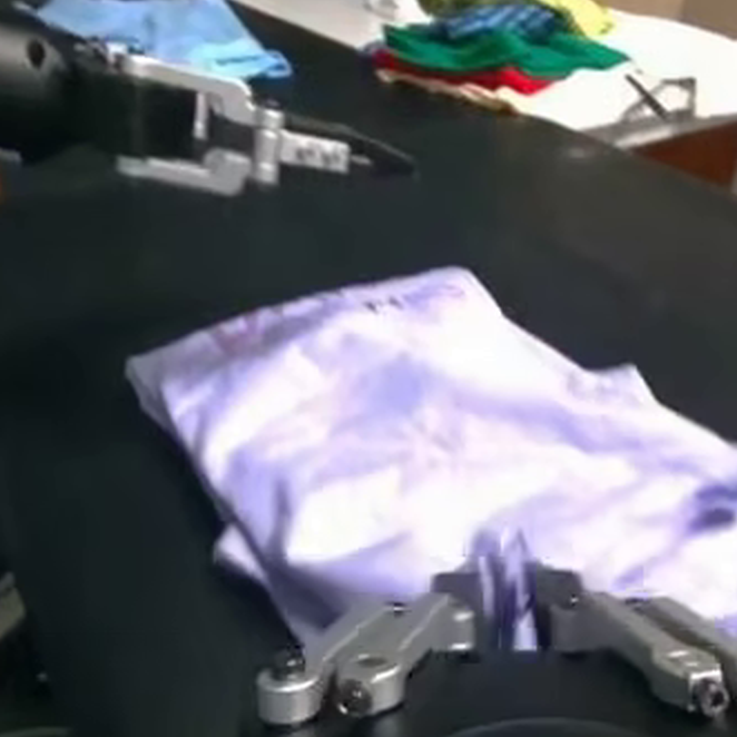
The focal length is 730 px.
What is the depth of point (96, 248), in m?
0.516
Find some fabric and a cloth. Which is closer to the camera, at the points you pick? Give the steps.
Fabric: at (562, 54), depth ≈ 90.1 cm
Cloth: at (404, 444), depth ≈ 30.9 cm
Depths: 30.9 < 90.1
Answer: cloth
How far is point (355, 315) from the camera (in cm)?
37.5
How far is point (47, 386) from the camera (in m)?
0.388
